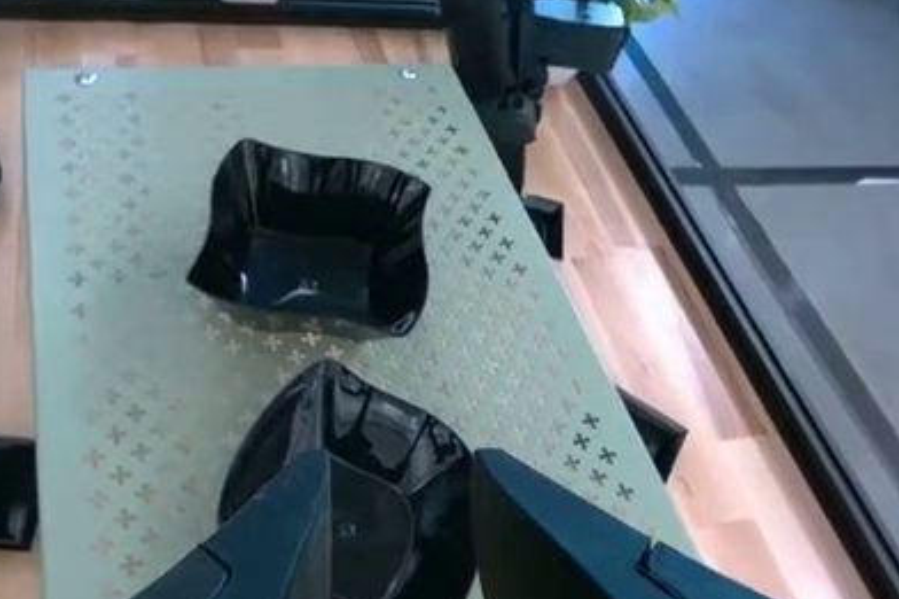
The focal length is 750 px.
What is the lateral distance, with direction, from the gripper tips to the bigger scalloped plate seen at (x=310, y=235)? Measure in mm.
left 26 mm
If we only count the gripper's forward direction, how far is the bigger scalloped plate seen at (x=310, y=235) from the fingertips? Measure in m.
0.230 m
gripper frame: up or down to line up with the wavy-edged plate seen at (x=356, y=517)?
down
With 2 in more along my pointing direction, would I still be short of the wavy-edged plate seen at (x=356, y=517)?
yes
